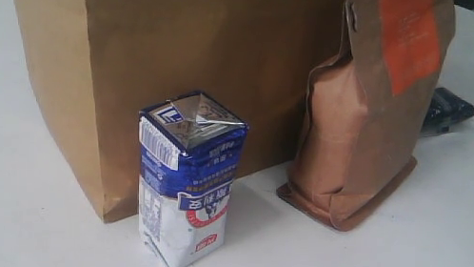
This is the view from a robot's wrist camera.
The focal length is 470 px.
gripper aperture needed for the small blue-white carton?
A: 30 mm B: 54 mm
B

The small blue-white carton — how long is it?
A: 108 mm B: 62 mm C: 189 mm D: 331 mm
A

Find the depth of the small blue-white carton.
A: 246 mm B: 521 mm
A

